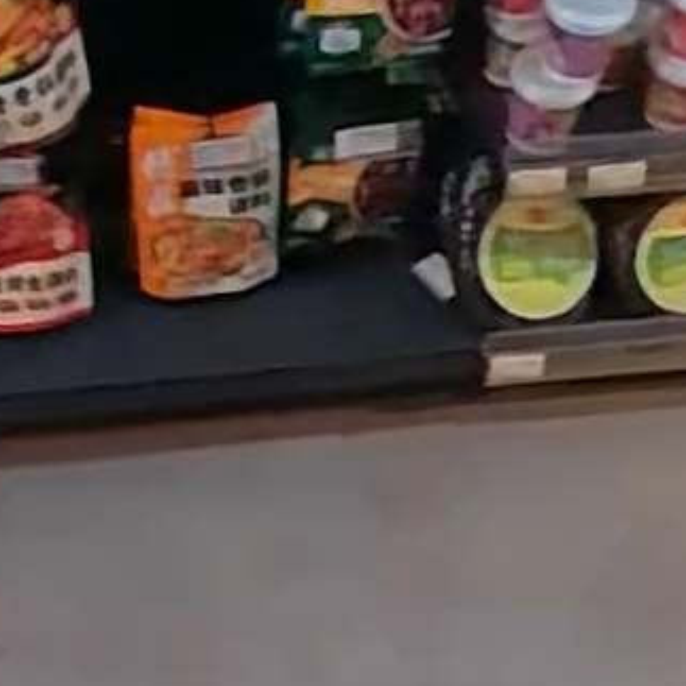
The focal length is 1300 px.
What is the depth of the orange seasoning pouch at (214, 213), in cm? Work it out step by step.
Endpoints: (199, 114), (199, 298)
Physical size ≈ 22.5 cm
Size in the image = 298 - 114 = 184 px
Depth = focal length * physical size / size in the image = 1300 * 22.5 / 184 = 159.0 cm
